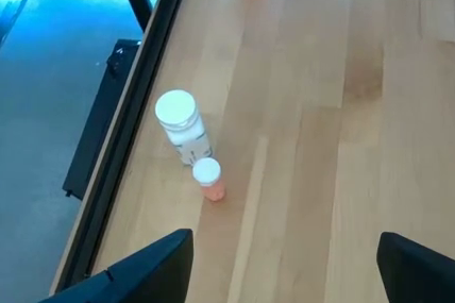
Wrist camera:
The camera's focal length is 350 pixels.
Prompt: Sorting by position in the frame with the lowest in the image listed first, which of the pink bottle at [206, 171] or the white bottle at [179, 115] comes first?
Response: The pink bottle

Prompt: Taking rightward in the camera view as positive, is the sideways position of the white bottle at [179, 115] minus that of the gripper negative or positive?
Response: Negative

